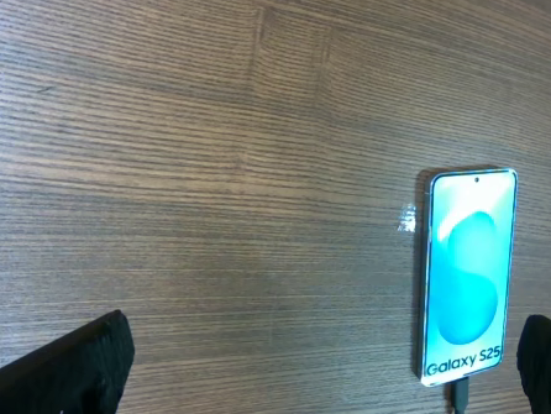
The side offset from the fingertips to the phone at pixel column 470, row 208 works out to 9.0 cm to the right.
The forward offset of the phone at pixel column 470, row 208 from the gripper's fingertips along the gripper's axis is 15.7 cm.
